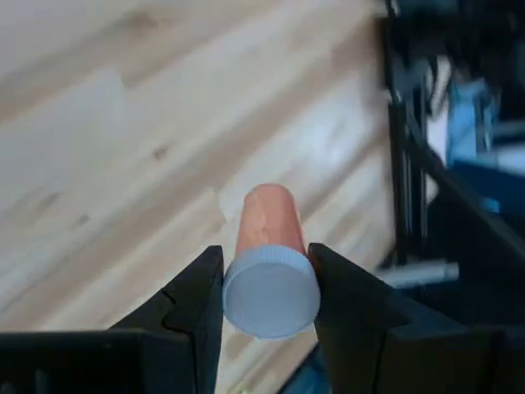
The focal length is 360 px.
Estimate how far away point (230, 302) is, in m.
0.091
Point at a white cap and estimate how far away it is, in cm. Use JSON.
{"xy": [271, 296], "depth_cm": 9.0}
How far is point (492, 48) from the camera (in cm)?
35.0
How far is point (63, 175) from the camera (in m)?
0.233
